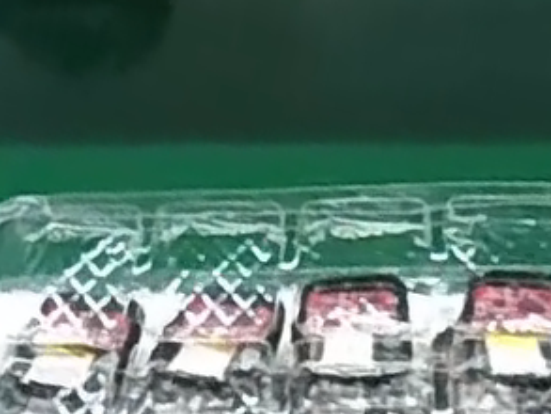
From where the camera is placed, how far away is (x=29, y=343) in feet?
1.298

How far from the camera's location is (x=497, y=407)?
0.355m

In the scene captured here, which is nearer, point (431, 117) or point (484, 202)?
point (484, 202)

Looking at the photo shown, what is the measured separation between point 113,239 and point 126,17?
882mm

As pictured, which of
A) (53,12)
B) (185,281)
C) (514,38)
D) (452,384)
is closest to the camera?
(452,384)

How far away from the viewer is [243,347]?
1.278ft

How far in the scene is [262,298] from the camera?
394mm

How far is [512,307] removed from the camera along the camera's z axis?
38.9 cm

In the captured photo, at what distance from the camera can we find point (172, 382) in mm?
374

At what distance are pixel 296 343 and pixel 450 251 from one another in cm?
6.0

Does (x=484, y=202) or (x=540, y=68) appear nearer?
(x=484, y=202)

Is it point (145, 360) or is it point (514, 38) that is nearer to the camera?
point (145, 360)

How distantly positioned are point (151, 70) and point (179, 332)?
2.989 ft

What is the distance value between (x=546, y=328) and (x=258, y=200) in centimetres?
10.7

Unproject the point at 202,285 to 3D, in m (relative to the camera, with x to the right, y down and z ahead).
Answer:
(-0.025, 0.026, 0.398)

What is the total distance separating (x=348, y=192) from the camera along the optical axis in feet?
1.351

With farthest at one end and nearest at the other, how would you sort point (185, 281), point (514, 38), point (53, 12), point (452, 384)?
point (53, 12) > point (514, 38) > point (185, 281) > point (452, 384)

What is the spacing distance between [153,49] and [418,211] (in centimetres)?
90.5

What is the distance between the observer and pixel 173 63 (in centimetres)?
127.8

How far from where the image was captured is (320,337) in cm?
38.9

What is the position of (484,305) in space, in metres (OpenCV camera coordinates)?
(0.070, 0.033, 0.390)

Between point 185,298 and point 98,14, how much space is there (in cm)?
89.8

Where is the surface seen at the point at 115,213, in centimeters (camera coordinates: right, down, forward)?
(-5.6, 0.2, 41.3)
